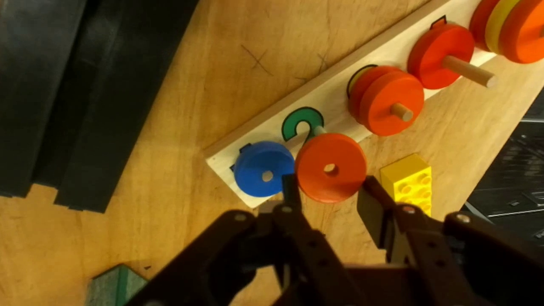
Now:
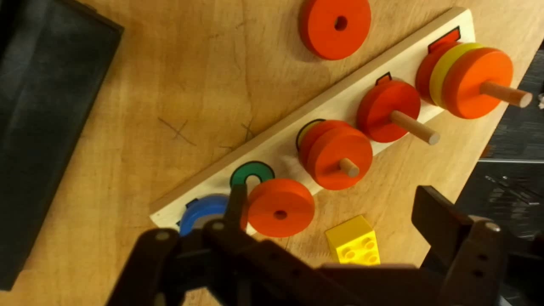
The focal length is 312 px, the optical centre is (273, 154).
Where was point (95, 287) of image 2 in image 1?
[171, 216]
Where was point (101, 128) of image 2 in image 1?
[188, 55]
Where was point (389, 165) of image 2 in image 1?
[449, 102]
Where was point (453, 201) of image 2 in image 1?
[503, 142]
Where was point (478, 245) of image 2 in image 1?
on the gripper
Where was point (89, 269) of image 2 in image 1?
[166, 198]
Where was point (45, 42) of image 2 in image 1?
out of view
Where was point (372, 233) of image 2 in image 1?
[428, 169]
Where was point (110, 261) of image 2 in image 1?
[186, 191]
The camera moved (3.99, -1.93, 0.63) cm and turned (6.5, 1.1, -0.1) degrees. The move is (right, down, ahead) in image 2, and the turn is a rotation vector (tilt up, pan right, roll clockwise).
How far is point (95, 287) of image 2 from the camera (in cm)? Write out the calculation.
Same point in image 1: (171, 216)
Lens distortion: small
Without the rotation = (171, 216) rotated by (-6.5, -1.1, 0.1) degrees = (161, 254)
Parallax in x = 161 - 95 = 66 px
Pixels from centre = 161 - 273 = -112 px
Depth = (focal length * move right - pixels from centre * move ahead) / parallax = (312 * 3.99 - (-112) * 0.63) / 66 = (1244.88 - (-70.56)) / 66 = 1315.44 / 66 = 19.9 cm
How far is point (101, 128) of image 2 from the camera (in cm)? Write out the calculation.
Same point in image 1: (188, 55)
Lens distortion: small
Without the rotation = (188, 55) rotated by (-6.5, -1.1, 0.1) degrees = (184, 92)
Parallax in x = 184 - 101 = 83 px
Pixels from centre = 184 - 273 = -89 px
Depth = (focal length * move right - pixels from centre * move ahead) / parallax = (312 * 3.99 - (-89) * 0.63) / 83 = (1244.88 - (-56.07)) / 83 = 1300.95 / 83 = 15.7 cm
